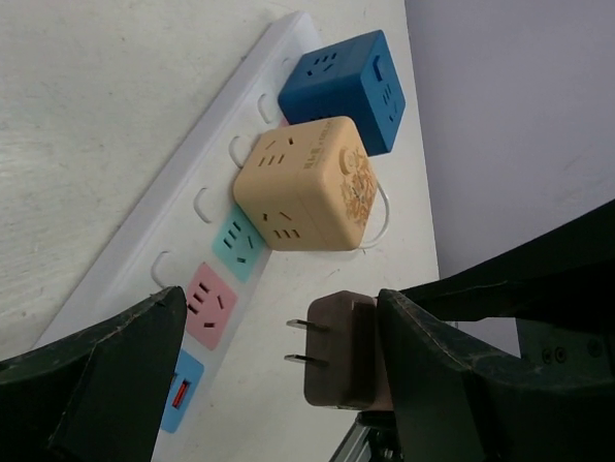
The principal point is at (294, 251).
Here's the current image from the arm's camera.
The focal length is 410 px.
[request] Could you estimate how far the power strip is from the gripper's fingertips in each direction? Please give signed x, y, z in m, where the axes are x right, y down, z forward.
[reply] -0.047, -0.024, 0.047
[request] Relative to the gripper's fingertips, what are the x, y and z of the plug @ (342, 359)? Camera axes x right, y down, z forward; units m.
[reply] 0.022, 0.021, -0.007
